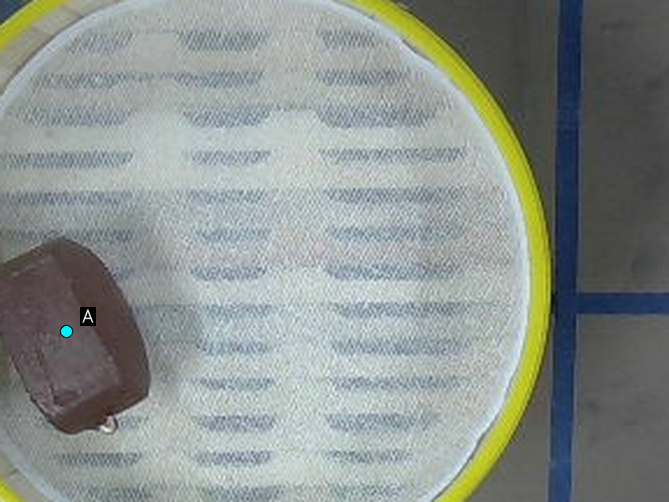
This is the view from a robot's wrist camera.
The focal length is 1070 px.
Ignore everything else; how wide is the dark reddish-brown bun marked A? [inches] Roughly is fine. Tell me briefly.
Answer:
Around 2 in, I'd say.
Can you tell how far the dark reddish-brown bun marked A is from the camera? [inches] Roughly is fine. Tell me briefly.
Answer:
14 in.
